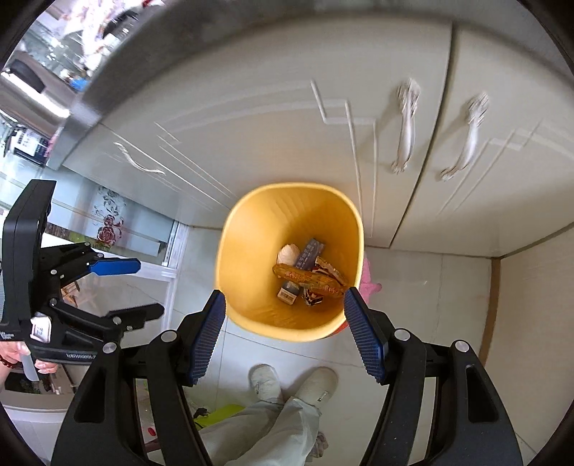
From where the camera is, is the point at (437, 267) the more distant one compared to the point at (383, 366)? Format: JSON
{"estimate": true}
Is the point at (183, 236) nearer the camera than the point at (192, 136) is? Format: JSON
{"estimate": false}
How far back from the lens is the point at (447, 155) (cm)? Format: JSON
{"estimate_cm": 17.6}
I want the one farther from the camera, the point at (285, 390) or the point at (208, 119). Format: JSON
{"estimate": "point at (285, 390)"}
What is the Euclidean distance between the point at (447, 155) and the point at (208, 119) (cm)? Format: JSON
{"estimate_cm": 26.3}
